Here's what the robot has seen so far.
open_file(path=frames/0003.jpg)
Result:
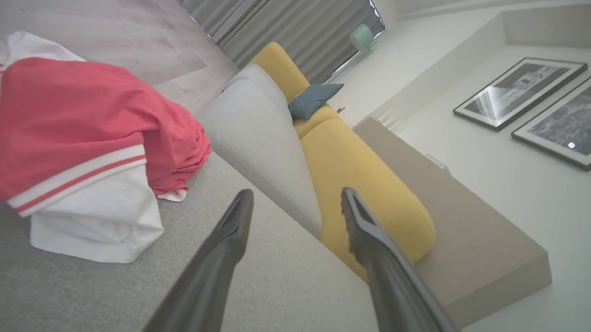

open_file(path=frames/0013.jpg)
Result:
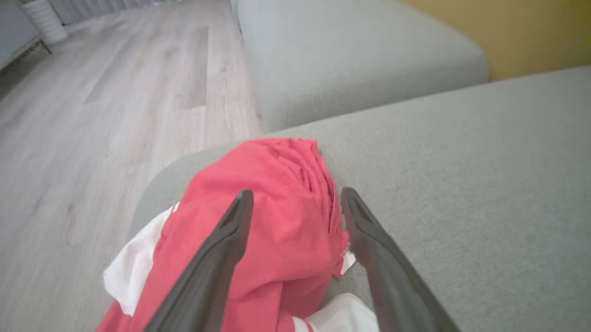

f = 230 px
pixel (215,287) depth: 0.2 ft.
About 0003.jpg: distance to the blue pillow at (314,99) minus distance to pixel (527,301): 3.7 ft.
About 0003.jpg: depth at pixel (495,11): 5.6 ft.
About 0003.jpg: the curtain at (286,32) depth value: 10.7 ft.
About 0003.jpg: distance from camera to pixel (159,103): 0.7 ft.
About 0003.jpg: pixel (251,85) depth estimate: 4.5 ft.
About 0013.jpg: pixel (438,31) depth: 1.9 ft.
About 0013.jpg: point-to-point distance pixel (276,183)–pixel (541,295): 0.8 ft.
